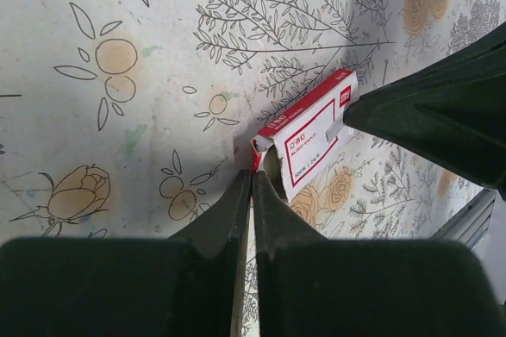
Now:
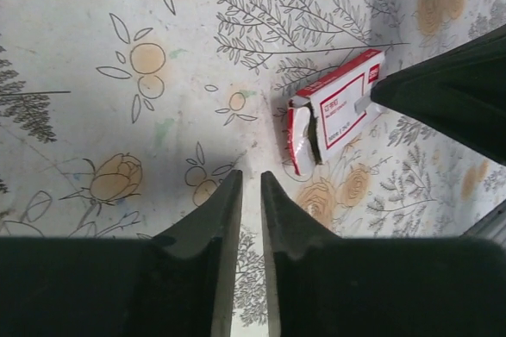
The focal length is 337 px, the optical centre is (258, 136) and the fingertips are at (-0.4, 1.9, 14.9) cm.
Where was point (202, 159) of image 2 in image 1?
[178, 168]
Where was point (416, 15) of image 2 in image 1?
[403, 14]
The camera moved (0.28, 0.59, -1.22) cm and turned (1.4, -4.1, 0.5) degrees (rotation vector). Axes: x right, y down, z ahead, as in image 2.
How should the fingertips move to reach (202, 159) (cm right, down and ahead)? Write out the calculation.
Match in image 1: (178, 168)
Lens distortion: small
With the camera's turn undone = (178, 168) rotated by (-1.4, 4.1, -0.5) degrees = (203, 176)
Disparity in y = 176 - 159 = 17 px
Pixels from centre = 176 - 136 = 40 px
Depth = (focal length * move down - pixels from centre * move ahead) / disparity = (337 * 0.59 - 40 * (-1.22)) / 17 = (198.83 - (-48.8)) / 17 = 247.63 / 17 = 14.6 cm
Right of the camera = (x - centre x) * depth / focal length = (202 - 258) * 14.6 / 337 = -2.4 cm
Down from the camera = (y - centre y) * depth / focal length = (159 - 136) * 14.6 / 337 = 1.0 cm
Offset = (right, down, depth) - fingertips = (-2.4, 1.0, 14.6) - (-0.4, 1.9, 14.9) = (-2.0, -0.9, -0.3) cm
Would closing now pinch that exact spot? maybe
